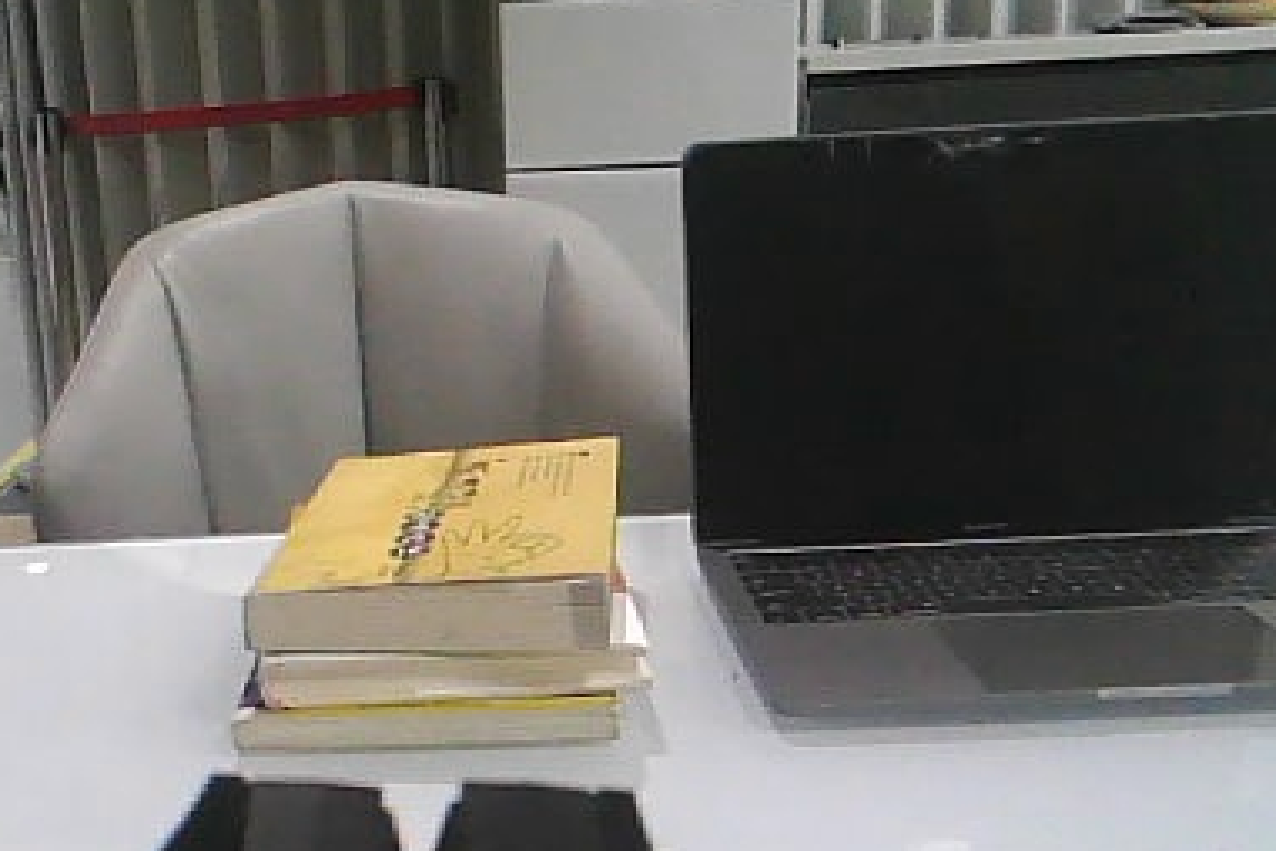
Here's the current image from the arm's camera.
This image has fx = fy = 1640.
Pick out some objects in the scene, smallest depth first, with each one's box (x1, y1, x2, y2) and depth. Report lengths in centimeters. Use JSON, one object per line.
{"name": "yellow book", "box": [231, 683, 620, 754], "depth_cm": 64.0}
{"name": "yellow book", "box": [244, 436, 620, 653], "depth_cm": 66.9}
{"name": "office chair", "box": [30, 181, 690, 539], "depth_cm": 116.6}

